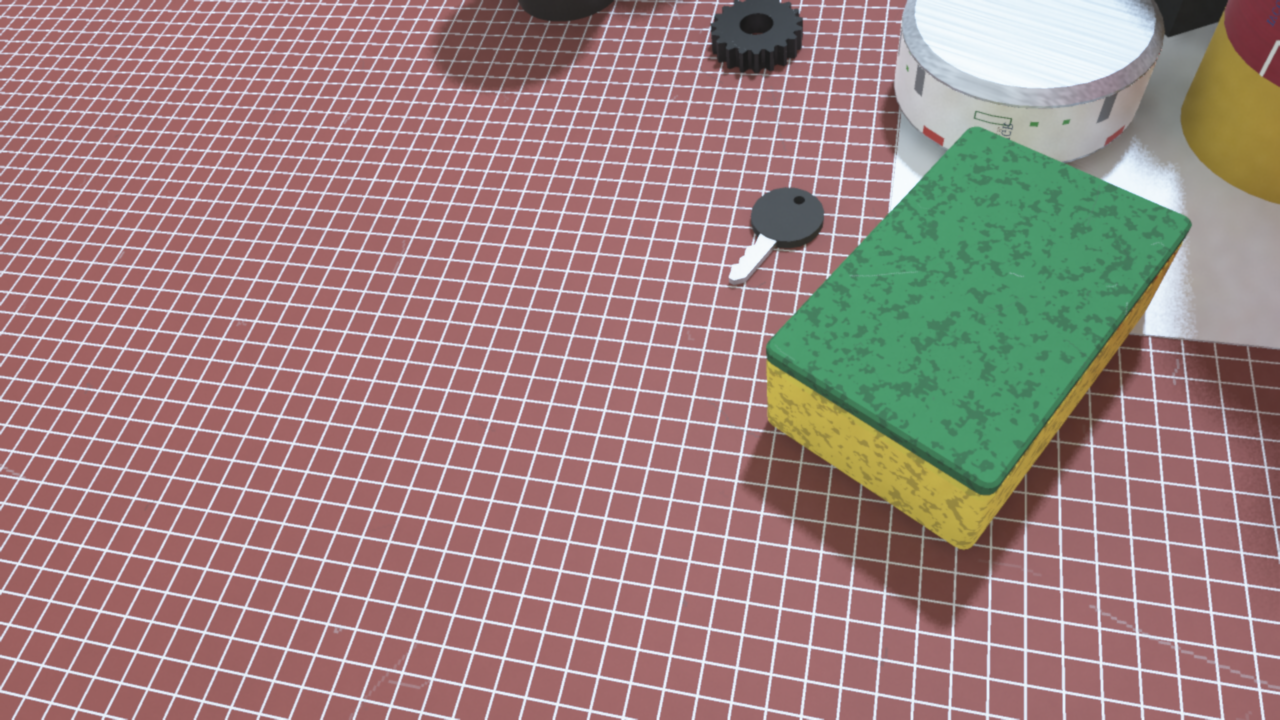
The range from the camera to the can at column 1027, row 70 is 0.30 meters.
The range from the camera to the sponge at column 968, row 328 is 0.25 meters.
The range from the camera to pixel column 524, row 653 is 0.25 meters.
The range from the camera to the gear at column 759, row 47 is 0.37 meters.
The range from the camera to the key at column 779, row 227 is 0.32 meters.
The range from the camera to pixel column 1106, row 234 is 0.26 meters.
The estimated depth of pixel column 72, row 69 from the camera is 0.43 meters.
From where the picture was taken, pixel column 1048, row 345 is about 0.24 meters away.
